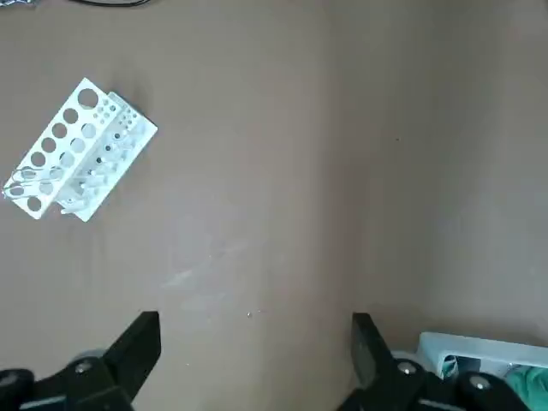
pixel column 288, row 317 z-depth (cm) = 63.8
distance from camera to pixel column 471, row 13 (cm) = 56.9
pixel column 421, row 40 to pixel column 485, row 160 dist (cm) = 24.3
estimated depth of pixel column 411, row 245 (cm) = 62.1
pixel column 259, row 134 distance to camera (cm) = 59.4
range pixel column 471, row 13 to pixel column 259, row 134 (cm) = 42.2
pixel column 380, row 361 distance to camera (cm) = 10.5
